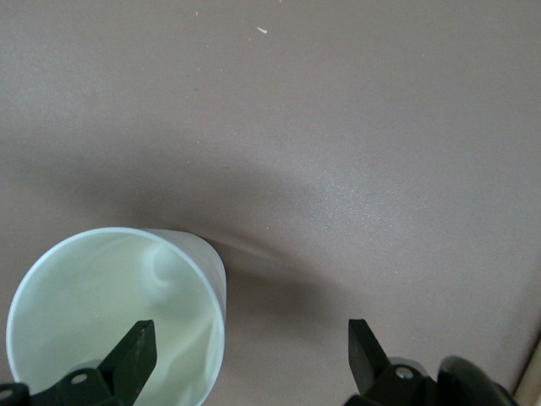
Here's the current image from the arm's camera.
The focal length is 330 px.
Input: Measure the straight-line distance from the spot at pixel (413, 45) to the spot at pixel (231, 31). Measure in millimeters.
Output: That's roughly 106 mm.
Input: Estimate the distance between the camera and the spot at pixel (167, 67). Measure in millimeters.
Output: Its depth is about 187 mm.
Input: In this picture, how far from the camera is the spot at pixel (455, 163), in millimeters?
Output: I'd estimate 190 mm.
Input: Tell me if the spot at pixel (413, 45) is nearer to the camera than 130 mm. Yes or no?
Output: No
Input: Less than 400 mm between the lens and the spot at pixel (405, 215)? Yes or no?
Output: Yes
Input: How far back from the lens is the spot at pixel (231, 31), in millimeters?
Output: 187 mm from the camera.
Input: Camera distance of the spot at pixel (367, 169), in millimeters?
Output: It's 189 mm away.
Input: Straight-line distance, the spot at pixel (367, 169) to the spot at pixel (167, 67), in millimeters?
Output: Roughly 129 mm.
